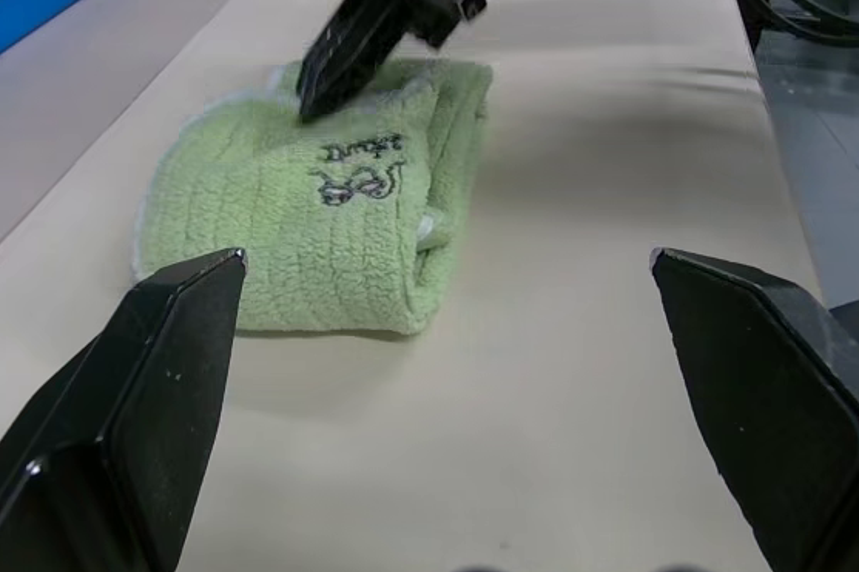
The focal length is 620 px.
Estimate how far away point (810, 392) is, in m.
0.07
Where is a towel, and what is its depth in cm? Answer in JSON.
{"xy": [344, 207], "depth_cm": 23.5}
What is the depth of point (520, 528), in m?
0.19
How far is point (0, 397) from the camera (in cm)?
25.1
